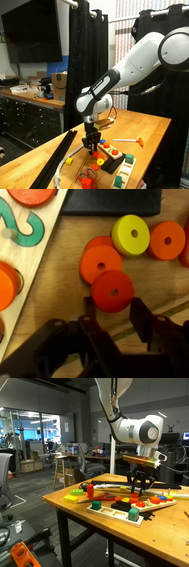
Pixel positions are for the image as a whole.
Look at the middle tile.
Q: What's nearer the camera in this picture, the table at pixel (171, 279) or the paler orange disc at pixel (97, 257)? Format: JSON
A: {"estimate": "paler orange disc"}
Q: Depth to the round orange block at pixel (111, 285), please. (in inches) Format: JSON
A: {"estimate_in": 6.3}
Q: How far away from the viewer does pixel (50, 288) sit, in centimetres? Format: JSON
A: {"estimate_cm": 18.0}
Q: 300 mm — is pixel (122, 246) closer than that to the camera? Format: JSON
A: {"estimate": true}
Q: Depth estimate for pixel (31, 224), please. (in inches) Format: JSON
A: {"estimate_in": 5.6}
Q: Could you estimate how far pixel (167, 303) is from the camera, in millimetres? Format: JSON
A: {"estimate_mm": 209}
